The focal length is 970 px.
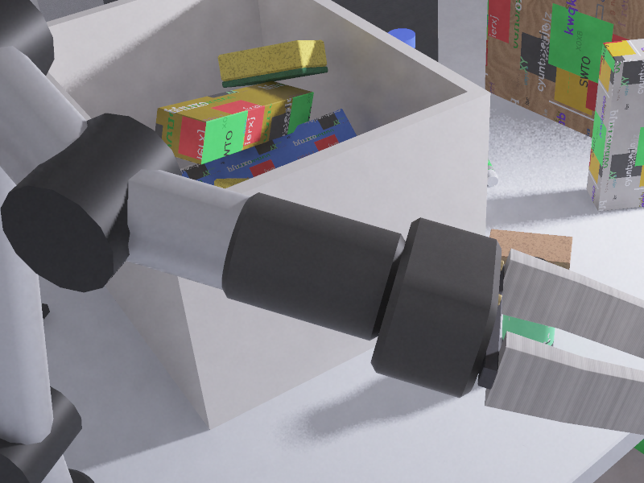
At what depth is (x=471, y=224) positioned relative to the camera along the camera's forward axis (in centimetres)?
88.8

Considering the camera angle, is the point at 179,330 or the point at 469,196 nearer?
the point at 179,330

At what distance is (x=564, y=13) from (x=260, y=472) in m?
0.95

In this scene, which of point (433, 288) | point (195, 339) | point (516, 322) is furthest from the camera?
point (516, 322)

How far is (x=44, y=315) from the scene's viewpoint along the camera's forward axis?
962 millimetres

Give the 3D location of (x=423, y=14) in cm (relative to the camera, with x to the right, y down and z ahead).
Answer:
(26.8, -60.2, 258.4)

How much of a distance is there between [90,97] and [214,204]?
0.67 m

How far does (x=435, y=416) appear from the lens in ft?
2.71

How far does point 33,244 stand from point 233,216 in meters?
0.09

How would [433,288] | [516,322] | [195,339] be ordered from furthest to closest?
[516,322], [195,339], [433,288]

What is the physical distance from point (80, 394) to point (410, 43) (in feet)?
1.58

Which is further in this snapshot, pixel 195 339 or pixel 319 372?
pixel 319 372

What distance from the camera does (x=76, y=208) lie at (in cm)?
41.2

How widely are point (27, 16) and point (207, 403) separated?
0.42 m

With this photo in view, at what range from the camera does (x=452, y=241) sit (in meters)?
0.44

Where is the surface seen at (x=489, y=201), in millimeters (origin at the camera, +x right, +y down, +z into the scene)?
(183, -44, 1067)

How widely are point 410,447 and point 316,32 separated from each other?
448 mm

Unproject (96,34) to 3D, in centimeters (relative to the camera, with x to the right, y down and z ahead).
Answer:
(-23.6, -21.7, 101.9)

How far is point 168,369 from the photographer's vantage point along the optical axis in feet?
2.90

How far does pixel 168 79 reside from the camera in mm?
1092

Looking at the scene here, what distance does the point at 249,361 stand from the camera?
818 millimetres

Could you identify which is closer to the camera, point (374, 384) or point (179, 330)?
point (179, 330)

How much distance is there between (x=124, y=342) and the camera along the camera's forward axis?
0.93 m
